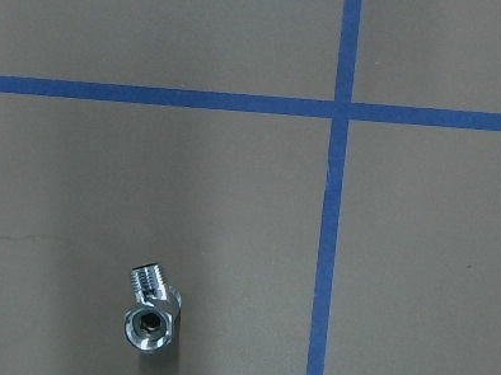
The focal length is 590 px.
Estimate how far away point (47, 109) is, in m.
0.354
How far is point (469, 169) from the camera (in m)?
0.337
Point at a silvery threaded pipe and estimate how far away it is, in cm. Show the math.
Location: (151, 319)
Opposite edges: (147, 353), (159, 265)
Apparent span = √((159 - 147)² + (353 - 265)²) = 89 px
Actual span ≈ 4.7 cm
Distance from the camera = focal length × actual span / apparent span = 590 × 4.7 / 89 = 31.2 cm
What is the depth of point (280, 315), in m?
0.350
